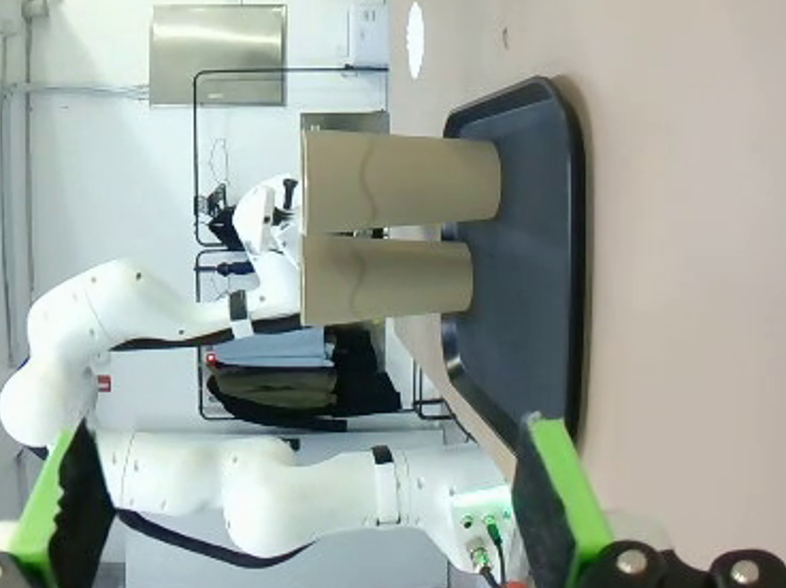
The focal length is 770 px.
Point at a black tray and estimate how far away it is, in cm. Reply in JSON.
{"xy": [514, 348], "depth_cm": 56.0}
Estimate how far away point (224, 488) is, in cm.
97.5
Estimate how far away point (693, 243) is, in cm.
31.3
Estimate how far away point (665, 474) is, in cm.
33.0
